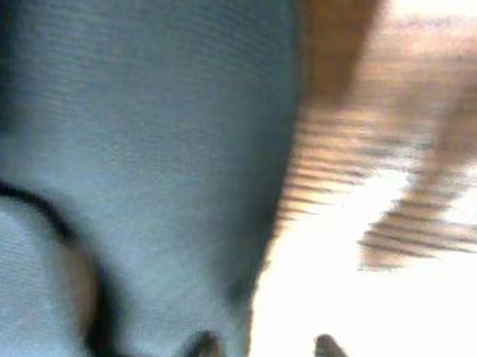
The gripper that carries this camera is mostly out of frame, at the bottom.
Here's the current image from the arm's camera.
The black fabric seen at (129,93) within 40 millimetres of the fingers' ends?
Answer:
no
